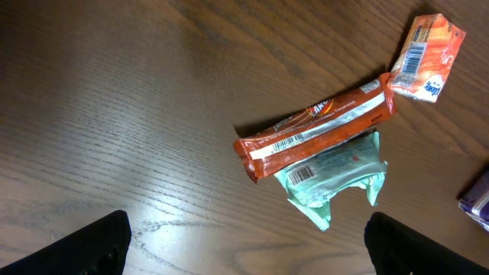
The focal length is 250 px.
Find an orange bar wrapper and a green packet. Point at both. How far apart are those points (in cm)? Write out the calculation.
Orange bar wrapper: at (423, 64), depth ≈ 23.1 cm
Green packet: at (347, 166), depth ≈ 24.4 cm
Offset in the image plane ≈ 11.8 cm
Depth offset = 24.4 - 23.1 = 1.3 cm
Distance = √(offset in the image plane² + depth offset²) = √(11.8² + 1.3²) = 11.9 cm
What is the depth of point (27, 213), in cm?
23.0
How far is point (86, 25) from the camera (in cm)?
19.3
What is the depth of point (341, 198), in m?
0.306
